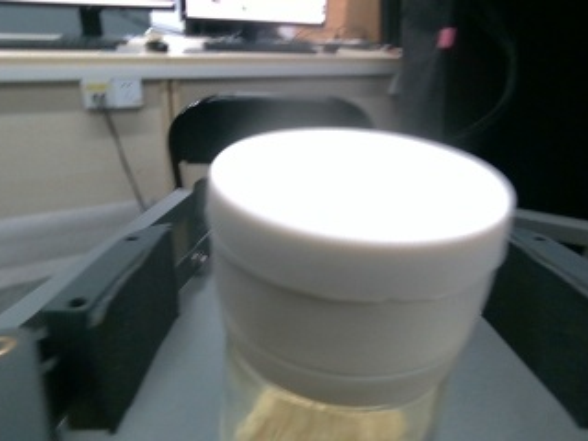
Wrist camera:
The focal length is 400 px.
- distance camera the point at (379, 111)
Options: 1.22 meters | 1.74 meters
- 1.74 meters
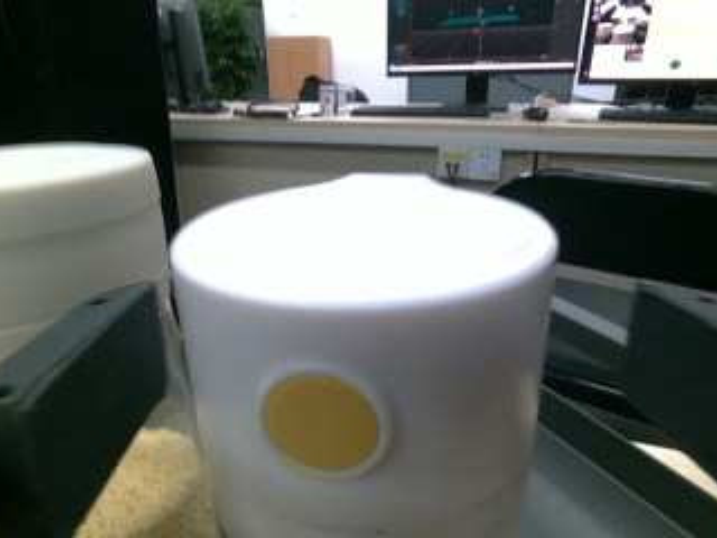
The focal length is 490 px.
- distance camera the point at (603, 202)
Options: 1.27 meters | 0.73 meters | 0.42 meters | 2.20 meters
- 0.73 meters
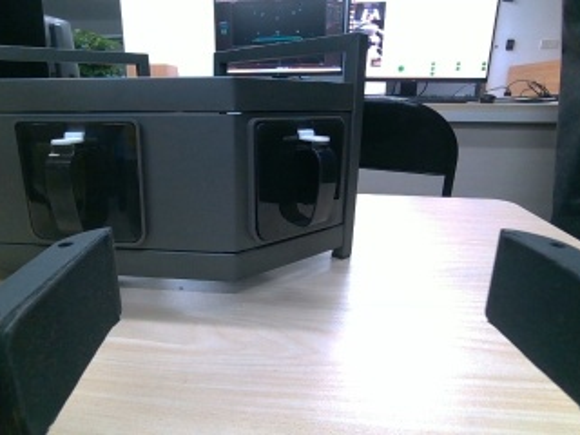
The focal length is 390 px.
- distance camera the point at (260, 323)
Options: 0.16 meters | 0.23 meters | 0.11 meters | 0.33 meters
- 0.23 meters
